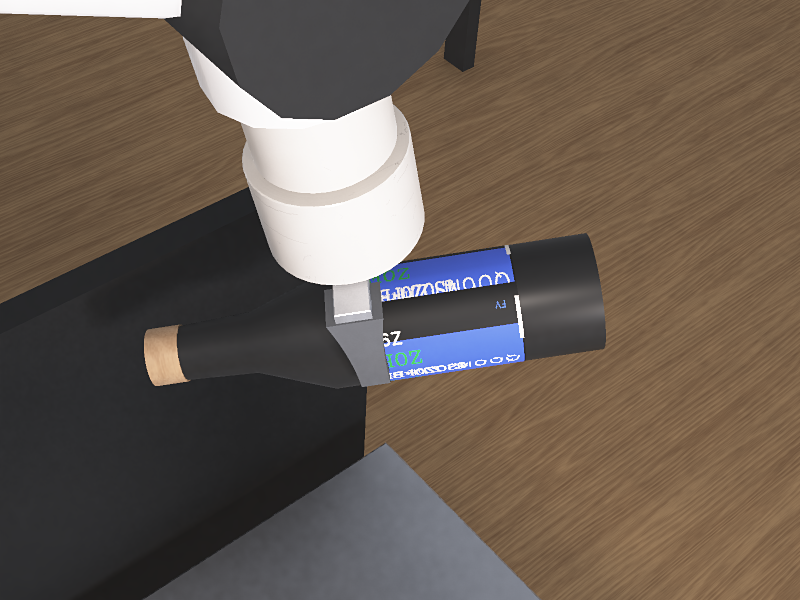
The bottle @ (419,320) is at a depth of 551 millimeters.
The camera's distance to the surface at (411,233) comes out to 501 millimeters.
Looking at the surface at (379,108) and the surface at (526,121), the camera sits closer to the surface at (379,108).
